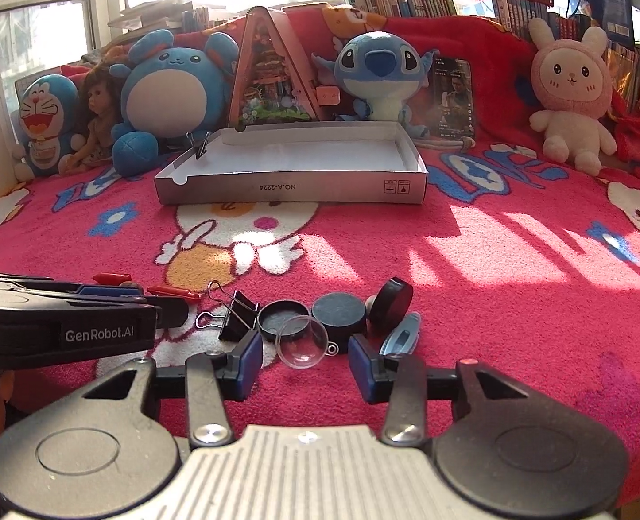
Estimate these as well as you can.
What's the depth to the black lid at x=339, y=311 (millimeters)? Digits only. 196
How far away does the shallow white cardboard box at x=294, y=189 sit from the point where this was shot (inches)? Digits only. 13.0
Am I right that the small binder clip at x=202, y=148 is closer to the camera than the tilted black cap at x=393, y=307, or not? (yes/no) No
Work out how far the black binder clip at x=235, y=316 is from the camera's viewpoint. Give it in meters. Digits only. 0.198
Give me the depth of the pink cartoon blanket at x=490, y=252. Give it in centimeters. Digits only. 25.9
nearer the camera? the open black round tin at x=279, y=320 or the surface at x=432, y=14 open black round tin at x=279, y=320
